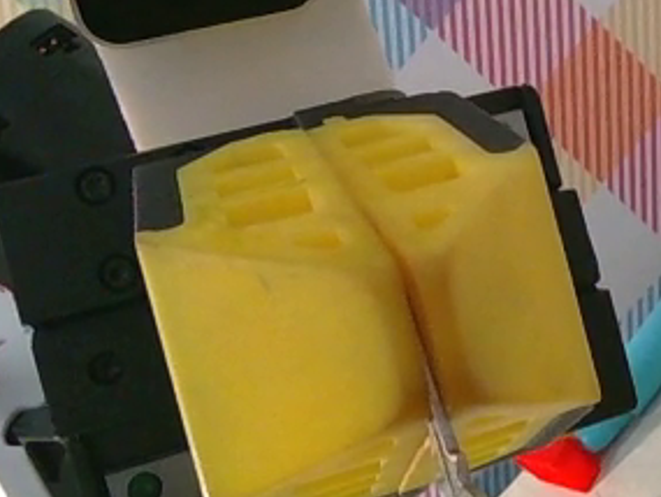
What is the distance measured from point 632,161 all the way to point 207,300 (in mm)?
631

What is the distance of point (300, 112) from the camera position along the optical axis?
5.99 inches

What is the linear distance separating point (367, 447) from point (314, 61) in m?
0.092

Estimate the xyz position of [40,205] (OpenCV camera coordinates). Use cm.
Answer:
(-4.7, -0.7, 15.8)

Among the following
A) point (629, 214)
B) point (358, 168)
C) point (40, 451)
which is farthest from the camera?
point (629, 214)

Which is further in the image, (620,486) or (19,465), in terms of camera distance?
(620,486)

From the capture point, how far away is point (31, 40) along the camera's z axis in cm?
23.2

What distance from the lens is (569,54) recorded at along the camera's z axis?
0.659 metres

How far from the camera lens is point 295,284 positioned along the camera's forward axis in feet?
0.303

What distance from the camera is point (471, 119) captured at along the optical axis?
129 mm

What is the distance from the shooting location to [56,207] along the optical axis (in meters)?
0.159

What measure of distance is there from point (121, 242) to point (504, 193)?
0.263ft

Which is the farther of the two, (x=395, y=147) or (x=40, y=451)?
(x=40, y=451)

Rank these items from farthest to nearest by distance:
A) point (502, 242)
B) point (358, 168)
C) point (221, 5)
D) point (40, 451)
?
point (40, 451) → point (221, 5) → point (358, 168) → point (502, 242)

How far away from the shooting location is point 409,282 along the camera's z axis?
0.290ft

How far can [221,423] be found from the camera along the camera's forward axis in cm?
9.9

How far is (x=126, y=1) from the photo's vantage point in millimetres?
154

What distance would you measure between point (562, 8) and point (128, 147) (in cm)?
49.8

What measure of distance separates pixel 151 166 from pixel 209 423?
0.051 m

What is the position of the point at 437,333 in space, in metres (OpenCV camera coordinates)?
(0.010, 0.008, 0.086)

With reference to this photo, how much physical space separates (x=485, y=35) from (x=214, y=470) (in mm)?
598

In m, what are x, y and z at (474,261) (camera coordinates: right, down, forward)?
(0.014, 0.001, 0.090)

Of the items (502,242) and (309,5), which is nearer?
(502,242)
